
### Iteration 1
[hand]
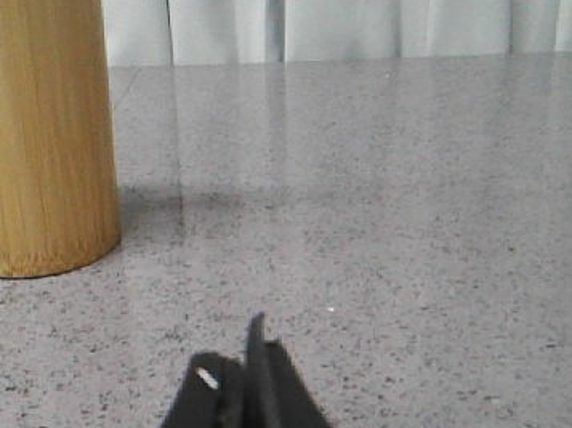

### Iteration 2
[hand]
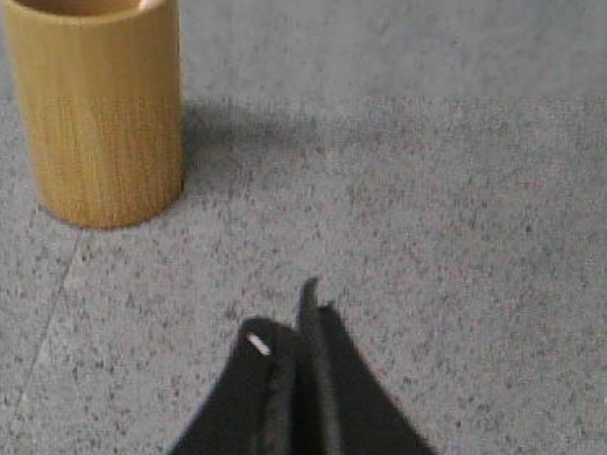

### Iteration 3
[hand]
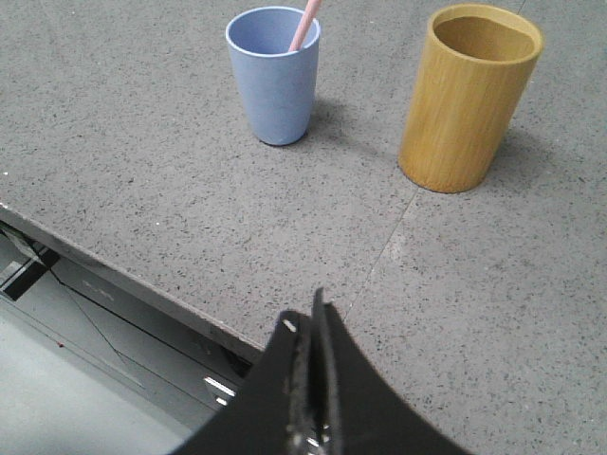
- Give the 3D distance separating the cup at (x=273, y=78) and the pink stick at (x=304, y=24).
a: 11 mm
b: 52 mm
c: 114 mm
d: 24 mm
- b
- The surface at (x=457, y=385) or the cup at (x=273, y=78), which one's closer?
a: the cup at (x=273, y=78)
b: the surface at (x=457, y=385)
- b
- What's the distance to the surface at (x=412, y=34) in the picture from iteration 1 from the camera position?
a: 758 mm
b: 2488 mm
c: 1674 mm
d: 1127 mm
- a
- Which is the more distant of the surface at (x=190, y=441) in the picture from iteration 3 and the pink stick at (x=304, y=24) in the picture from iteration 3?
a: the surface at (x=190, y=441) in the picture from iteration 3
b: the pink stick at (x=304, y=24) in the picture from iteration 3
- b
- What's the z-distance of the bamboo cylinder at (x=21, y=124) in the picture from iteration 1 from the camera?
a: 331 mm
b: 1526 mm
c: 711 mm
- a
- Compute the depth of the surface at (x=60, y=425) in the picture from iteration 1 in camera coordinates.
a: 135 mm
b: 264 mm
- b
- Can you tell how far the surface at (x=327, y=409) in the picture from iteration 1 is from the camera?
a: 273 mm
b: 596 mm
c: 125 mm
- a
